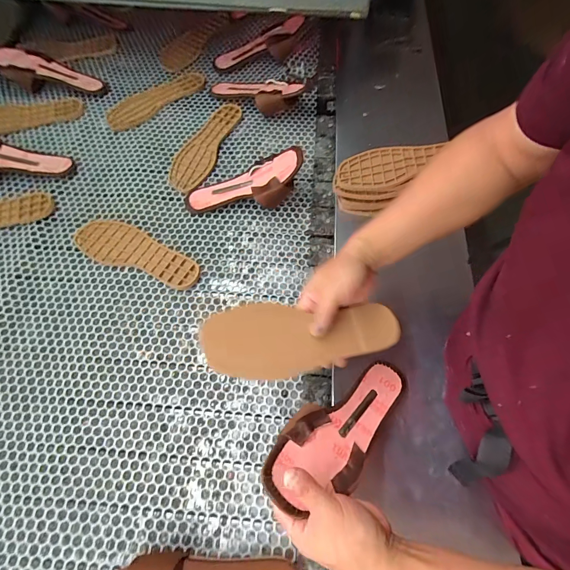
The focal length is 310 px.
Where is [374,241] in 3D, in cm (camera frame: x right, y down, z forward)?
(11.1, -5.4, 38.8)

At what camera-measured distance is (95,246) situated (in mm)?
595

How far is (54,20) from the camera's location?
0.809m

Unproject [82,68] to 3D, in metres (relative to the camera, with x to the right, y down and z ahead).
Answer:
(-0.517, -0.554, 0.799)

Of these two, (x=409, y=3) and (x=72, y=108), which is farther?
(x=409, y=3)

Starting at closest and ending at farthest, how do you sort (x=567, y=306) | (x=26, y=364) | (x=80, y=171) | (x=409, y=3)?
(x=567, y=306) < (x=26, y=364) < (x=80, y=171) < (x=409, y=3)

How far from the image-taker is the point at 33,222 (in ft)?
2.001

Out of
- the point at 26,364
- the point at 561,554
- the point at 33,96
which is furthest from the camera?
the point at 33,96

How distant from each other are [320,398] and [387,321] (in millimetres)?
172

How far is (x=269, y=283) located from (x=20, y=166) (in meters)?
0.568

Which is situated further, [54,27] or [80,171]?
[54,27]

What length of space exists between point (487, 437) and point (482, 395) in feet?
0.123

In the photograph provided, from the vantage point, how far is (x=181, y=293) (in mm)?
563

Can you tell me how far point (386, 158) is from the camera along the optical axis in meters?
0.574

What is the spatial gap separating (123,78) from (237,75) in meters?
0.290

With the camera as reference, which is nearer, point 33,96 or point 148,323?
point 148,323

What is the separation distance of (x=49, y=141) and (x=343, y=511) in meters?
0.890

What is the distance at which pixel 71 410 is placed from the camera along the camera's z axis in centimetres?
48.6

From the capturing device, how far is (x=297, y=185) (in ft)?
2.166

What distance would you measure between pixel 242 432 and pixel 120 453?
18.2cm

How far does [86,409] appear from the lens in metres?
0.486

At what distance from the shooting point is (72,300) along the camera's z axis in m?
0.559

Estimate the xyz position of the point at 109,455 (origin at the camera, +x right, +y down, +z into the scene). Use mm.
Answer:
(-259, 252, 463)
